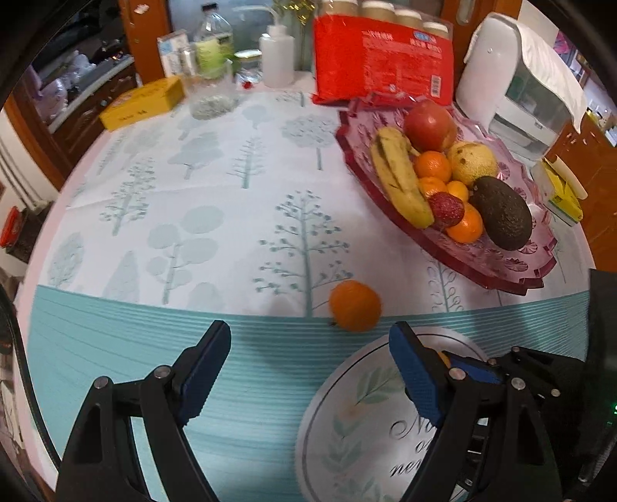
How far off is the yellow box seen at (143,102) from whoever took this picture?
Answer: 11.5 inches
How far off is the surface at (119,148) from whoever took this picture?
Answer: 11.2 inches
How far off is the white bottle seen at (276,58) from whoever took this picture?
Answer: 11.9 inches
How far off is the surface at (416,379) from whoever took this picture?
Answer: 3.1 inches
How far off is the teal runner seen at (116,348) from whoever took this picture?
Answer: 6.2 inches
